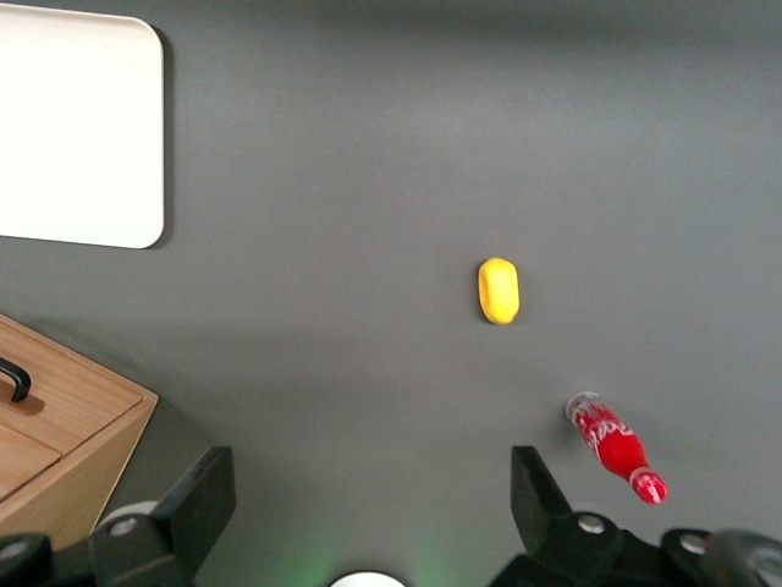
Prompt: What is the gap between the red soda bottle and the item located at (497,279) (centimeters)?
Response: 15

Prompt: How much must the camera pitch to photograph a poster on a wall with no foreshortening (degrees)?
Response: 78

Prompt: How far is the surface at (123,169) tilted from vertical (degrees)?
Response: 89

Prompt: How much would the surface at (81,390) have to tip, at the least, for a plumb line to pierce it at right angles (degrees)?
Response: 89

